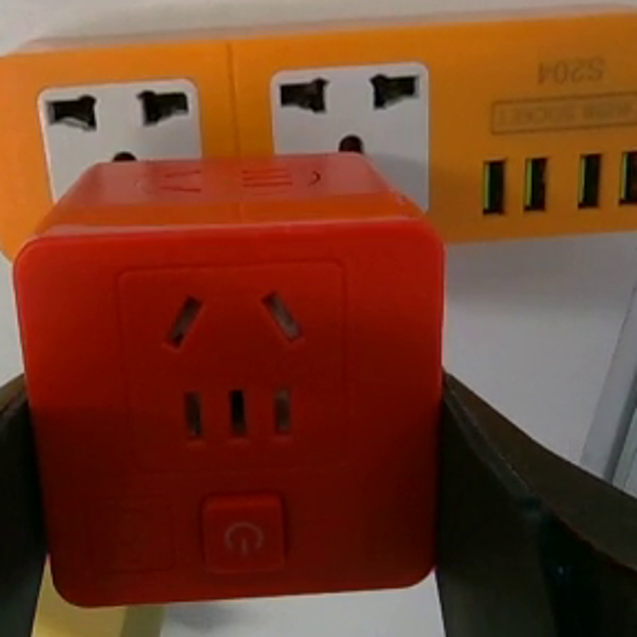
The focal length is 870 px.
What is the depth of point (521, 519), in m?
0.085
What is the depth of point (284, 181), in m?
0.148
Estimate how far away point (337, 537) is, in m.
0.127
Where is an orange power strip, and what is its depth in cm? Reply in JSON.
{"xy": [521, 126], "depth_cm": 18.9}
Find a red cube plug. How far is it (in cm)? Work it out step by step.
Pixel: (233, 317)
Edges: (29, 387), (439, 371)
Span in the image = sqrt((439 - 29)**2 + (387 - 371)**2) = 410 px
Real span ~ 5.7 cm
Depth = focal length * real span / span in the image = 870 * 5.7 / 410 = 12.1 cm
